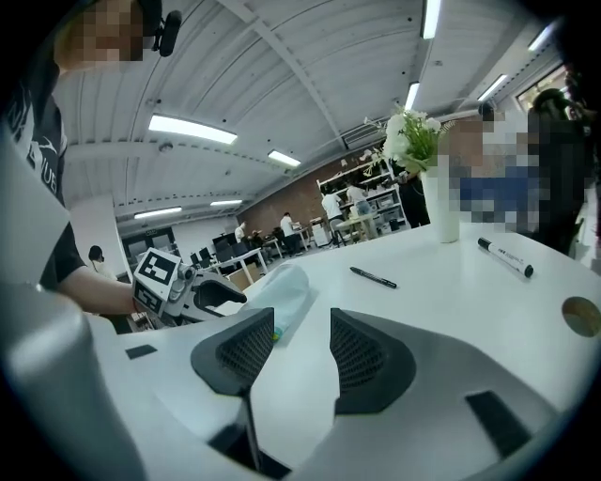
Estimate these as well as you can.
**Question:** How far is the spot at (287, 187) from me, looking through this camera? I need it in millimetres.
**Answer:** The spot at (287, 187) sits about 4967 mm away.

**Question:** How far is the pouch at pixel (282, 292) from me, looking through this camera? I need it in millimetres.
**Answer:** The pouch at pixel (282, 292) sits about 277 mm away.

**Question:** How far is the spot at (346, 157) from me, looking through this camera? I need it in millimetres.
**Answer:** The spot at (346, 157) sits about 3985 mm away.

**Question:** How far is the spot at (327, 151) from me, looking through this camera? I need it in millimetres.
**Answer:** The spot at (327, 151) sits about 4102 mm away.

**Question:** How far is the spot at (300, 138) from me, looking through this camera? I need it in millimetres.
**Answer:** The spot at (300, 138) sits about 3004 mm away.

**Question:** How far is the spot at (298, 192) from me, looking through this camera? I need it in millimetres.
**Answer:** The spot at (298, 192) sits about 4871 mm away.

